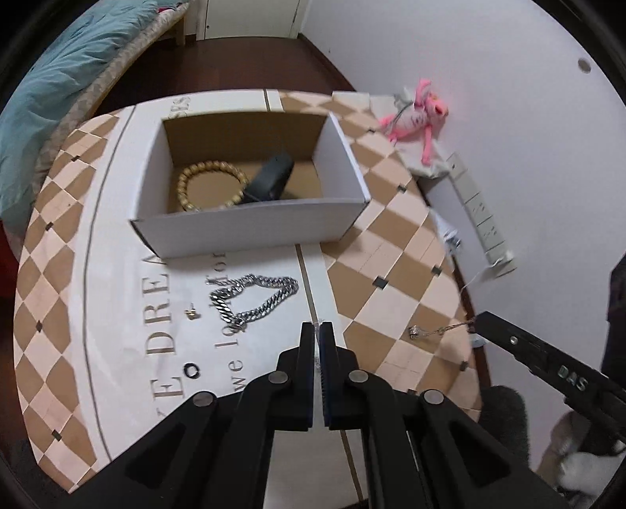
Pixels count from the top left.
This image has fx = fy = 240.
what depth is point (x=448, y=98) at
approx. 0.633 meters
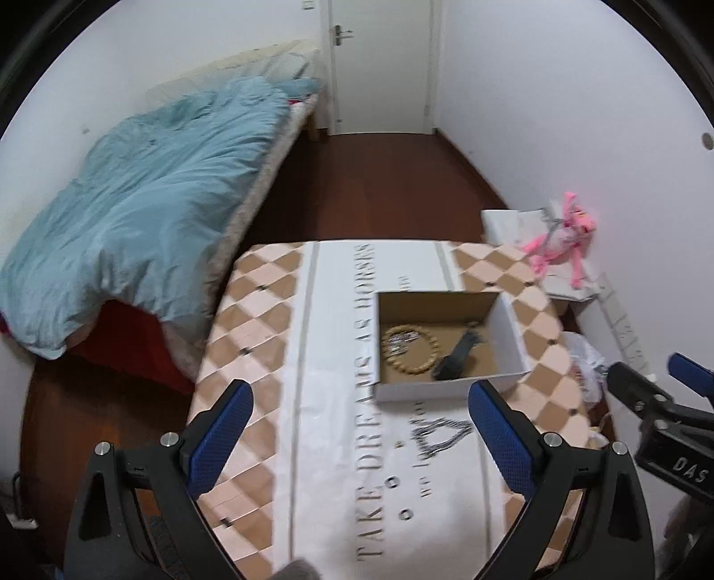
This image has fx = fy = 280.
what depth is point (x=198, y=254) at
approx. 0.407 meters
